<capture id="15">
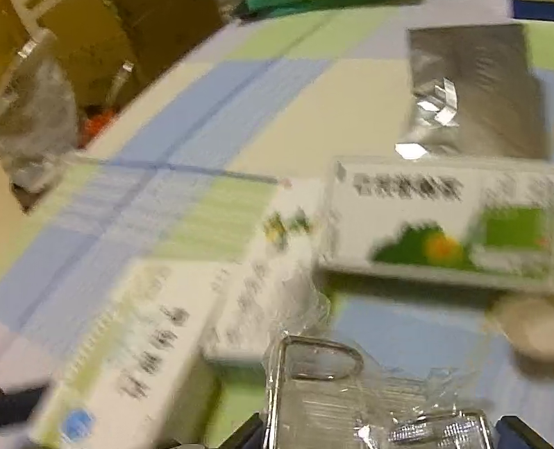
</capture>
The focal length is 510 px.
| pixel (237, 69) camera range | 50.5 cm. |
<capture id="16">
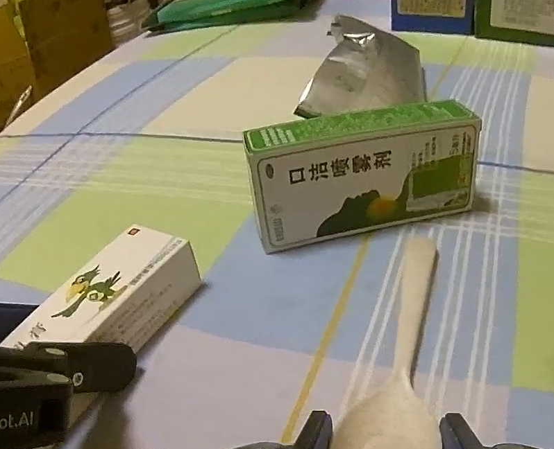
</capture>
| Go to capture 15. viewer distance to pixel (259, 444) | 11.5 cm. |
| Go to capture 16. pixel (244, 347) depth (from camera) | 20.8 cm. |
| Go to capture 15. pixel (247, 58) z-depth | 51.9 cm. |
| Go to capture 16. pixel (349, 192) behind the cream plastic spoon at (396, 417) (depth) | 11.0 cm. |
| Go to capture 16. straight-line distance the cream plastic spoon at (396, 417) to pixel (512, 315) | 9.3 cm. |
